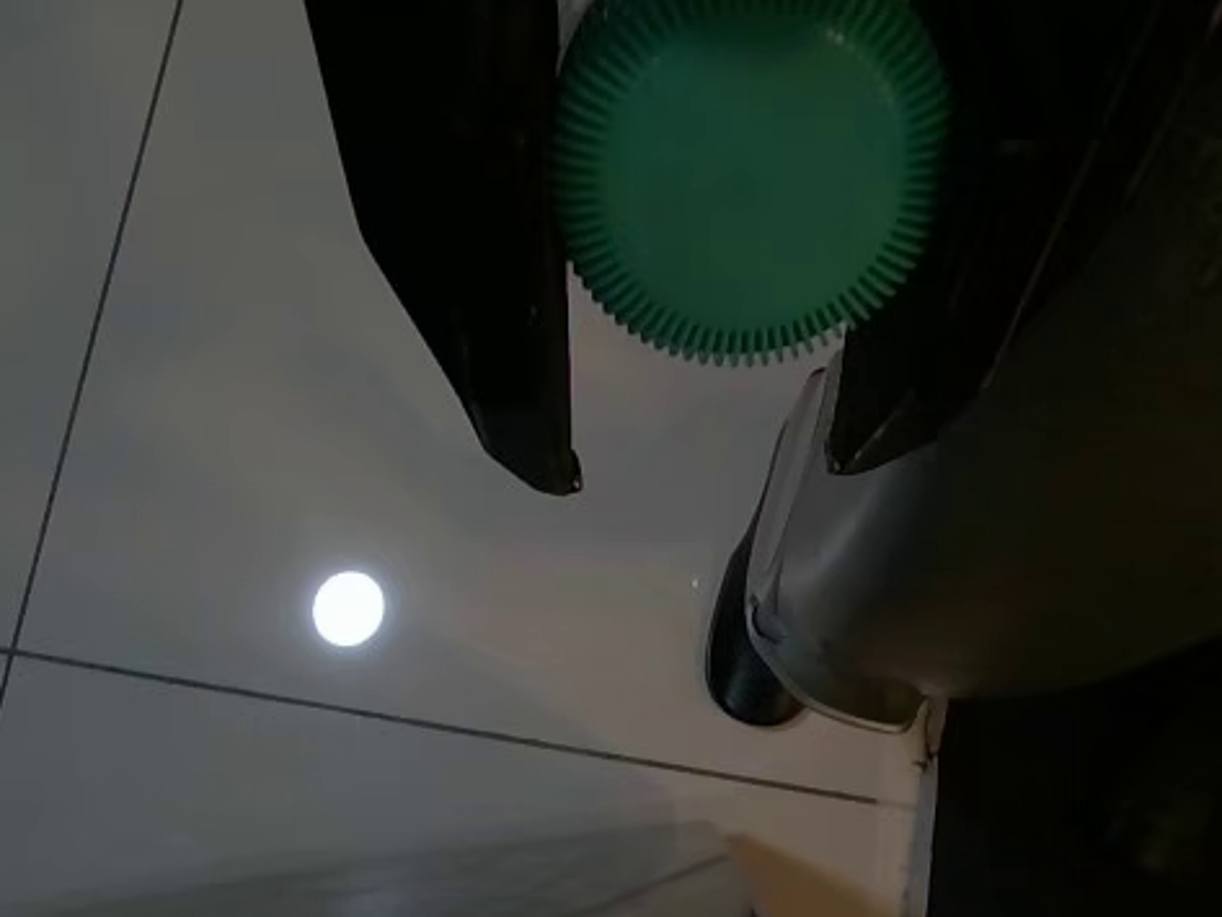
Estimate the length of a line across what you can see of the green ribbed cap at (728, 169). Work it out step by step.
Actual span ≈ 2.8 cm
Opposite edges: (556, 169), (939, 169)
Span in the image = 939 − 556 = 383 px
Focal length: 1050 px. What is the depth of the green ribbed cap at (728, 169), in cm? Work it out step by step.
Distance from the camera = focal length × actual span ÷ span in the image = 1050 × 2.8 ÷ 383 = 7.7 cm
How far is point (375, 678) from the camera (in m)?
0.619
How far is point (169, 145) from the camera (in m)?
0.612
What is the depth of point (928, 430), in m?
0.099
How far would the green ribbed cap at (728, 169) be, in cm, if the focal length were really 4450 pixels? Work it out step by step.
Distance from the camera = focal length × actual span ÷ span in the image = 4450 × 2.8 ÷ 383 = 32.5 cm
